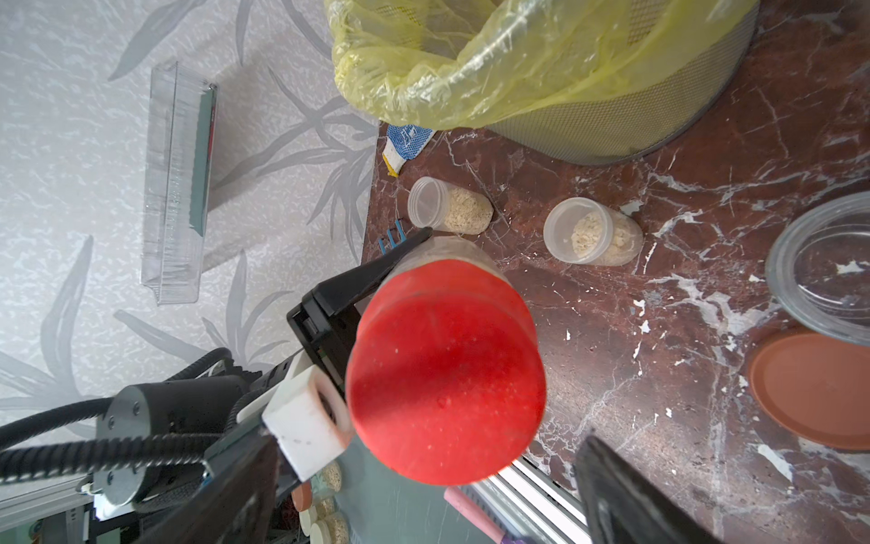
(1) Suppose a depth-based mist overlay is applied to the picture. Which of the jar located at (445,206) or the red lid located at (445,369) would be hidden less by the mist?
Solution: The red lid.
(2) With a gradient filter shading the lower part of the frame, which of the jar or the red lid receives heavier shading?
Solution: The red lid.
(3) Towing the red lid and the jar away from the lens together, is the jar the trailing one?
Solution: No.
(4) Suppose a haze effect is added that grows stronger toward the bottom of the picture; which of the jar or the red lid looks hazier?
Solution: The red lid.
